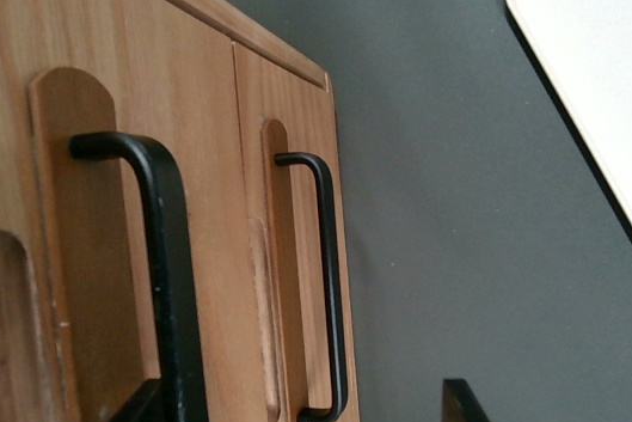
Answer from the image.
Question: Depth estimate for the handle located at [310, 416], please. (in inches) Roughly is fine.
Answer: 11 in

Question: Hey, is the hand aimed at the handle located at [310, 416] to within about 2 in? Answer yes or no.
Answer: no

